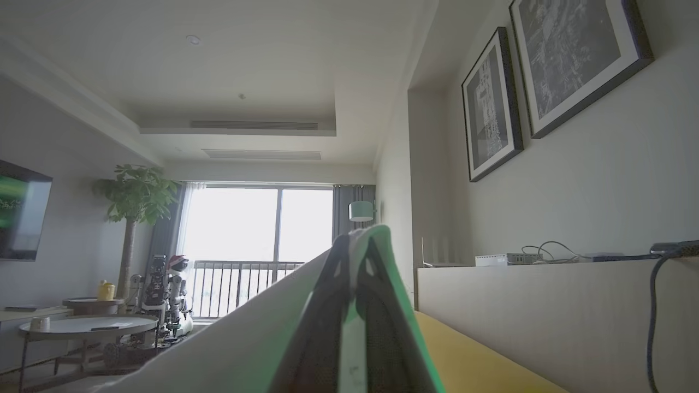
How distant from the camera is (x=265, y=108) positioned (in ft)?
8.543

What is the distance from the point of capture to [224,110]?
2.668 meters

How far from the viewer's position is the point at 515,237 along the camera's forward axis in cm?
113.0

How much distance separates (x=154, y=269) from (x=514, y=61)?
3.039m

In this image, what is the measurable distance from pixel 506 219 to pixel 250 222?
3169 mm

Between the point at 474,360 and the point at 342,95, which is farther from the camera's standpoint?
the point at 342,95

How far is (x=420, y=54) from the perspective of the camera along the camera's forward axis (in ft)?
5.405

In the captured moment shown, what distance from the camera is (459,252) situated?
1631 millimetres

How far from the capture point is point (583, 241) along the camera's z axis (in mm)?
795

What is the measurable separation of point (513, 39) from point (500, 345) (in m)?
1.223

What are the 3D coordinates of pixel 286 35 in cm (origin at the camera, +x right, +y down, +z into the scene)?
(-41.6, -108.1, 178.8)

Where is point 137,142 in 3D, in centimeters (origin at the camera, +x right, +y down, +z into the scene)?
(-241.9, -62.3, 303.9)

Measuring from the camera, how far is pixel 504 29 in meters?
1.215

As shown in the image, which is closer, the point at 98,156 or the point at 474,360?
the point at 474,360

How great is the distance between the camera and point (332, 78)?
2177 mm

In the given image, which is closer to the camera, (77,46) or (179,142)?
(77,46)

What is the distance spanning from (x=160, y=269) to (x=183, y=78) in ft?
5.555
